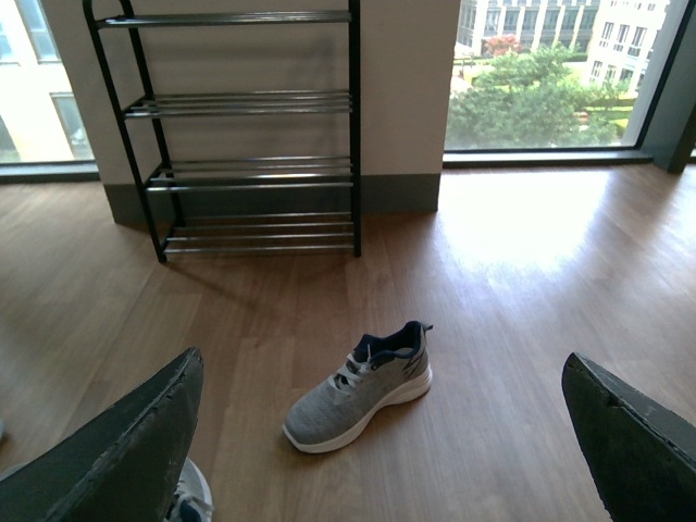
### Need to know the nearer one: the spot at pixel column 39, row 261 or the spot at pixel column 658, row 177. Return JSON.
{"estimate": "spot at pixel column 39, row 261"}

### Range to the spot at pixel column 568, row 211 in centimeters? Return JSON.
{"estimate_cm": 128.4}

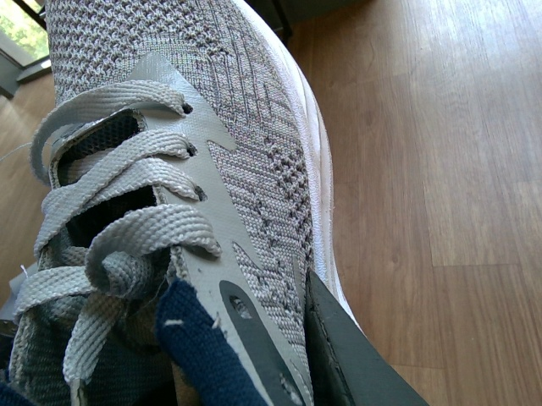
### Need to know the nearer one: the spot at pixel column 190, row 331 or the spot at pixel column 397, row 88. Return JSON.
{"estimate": "spot at pixel column 190, row 331"}

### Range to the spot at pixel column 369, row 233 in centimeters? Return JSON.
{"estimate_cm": 58.3}

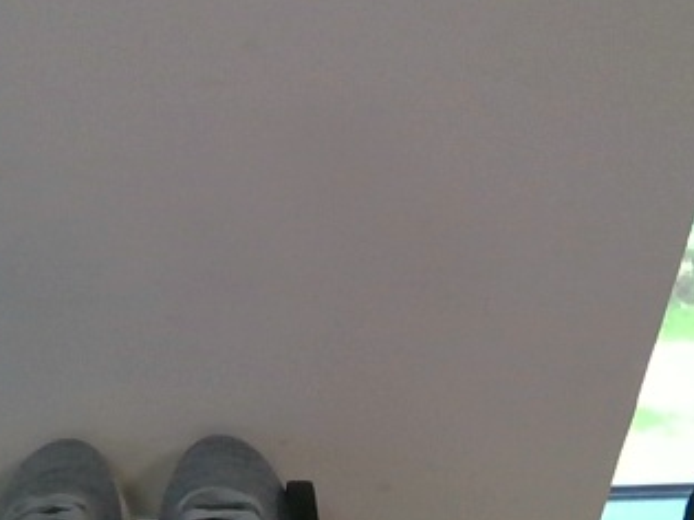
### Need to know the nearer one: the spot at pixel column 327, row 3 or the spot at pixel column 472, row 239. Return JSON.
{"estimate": "spot at pixel column 327, row 3"}

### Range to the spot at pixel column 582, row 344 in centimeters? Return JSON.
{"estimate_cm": 57.7}

